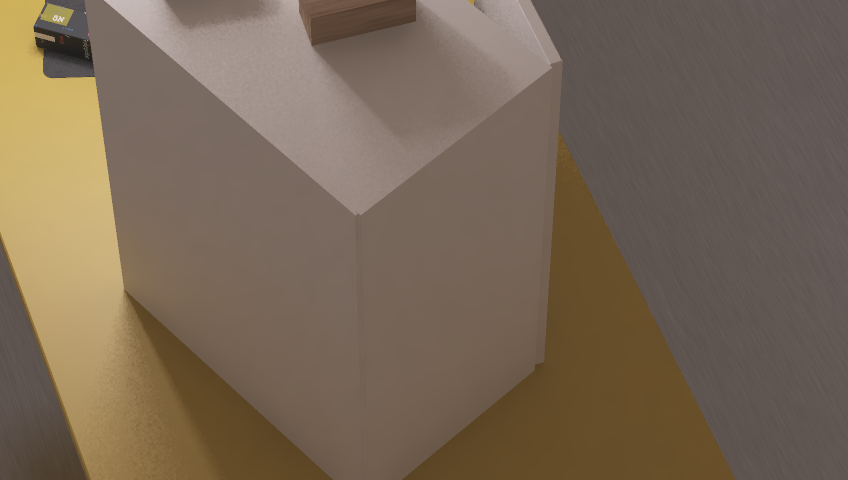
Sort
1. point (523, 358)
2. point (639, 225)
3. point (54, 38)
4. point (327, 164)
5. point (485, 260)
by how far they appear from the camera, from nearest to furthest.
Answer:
1. point (327, 164)
2. point (485, 260)
3. point (523, 358)
4. point (54, 38)
5. point (639, 225)

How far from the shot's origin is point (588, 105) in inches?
184.56

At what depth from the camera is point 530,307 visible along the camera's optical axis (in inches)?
133.98

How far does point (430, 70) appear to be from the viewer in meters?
3.069

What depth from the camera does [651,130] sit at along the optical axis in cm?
466.0

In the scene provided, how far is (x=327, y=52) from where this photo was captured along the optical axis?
3082 mm

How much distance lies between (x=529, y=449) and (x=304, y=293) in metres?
0.414

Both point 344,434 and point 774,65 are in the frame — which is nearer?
point 344,434

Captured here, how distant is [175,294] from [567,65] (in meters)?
1.399

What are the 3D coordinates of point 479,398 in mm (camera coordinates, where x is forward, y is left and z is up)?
(3457, -62, -178)

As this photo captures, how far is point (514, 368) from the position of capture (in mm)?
3477

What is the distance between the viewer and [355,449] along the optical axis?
10.932 feet

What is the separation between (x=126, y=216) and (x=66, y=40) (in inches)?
15.87

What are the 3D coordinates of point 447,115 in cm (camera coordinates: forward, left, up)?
(303.6, -2.3, 12.3)

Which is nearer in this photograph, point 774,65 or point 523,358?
point 523,358

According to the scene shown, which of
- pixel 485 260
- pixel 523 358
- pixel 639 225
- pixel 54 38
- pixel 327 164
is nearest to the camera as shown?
pixel 327 164

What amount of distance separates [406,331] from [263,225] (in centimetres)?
19.0

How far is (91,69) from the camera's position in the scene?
377.4 centimetres

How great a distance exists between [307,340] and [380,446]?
0.166m

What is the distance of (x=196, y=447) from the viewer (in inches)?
136.33

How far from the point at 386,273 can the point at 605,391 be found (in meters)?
0.506

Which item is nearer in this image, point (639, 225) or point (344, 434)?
point (344, 434)

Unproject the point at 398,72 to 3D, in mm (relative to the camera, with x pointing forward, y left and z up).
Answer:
(3067, 25, 167)
